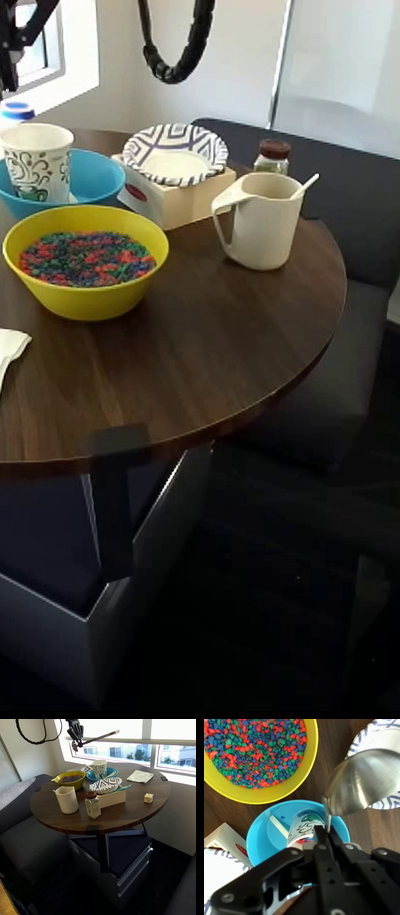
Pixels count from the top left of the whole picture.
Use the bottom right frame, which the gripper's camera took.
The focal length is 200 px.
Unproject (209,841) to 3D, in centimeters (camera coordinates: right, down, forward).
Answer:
(-16.6, 4.3, 34.6)

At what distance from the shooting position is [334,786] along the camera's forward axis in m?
0.139

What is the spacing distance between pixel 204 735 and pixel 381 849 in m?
0.272

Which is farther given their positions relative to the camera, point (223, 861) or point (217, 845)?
point (223, 861)

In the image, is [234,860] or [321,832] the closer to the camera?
[321,832]

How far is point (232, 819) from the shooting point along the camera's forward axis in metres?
0.381

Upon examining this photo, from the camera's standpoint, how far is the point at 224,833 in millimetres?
358

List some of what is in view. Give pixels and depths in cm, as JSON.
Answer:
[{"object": "yellow bowl", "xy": [253, 796], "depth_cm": 30.4}, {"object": "cup", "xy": [304, 827], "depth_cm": 29.2}, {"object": "silver ladle", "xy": [369, 780], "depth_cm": 13.1}]

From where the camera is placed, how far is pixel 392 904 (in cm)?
7.6

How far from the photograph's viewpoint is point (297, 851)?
121 millimetres

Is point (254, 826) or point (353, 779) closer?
point (353, 779)

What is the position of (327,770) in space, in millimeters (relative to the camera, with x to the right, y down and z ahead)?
(43, -81, 349)

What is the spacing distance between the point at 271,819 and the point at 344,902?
308 millimetres

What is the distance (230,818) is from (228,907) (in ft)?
1.059

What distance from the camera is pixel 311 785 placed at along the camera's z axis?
14.17 inches

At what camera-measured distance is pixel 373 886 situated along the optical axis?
0.088 metres

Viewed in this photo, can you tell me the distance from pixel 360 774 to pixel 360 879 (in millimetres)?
67

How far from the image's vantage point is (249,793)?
1.005 ft
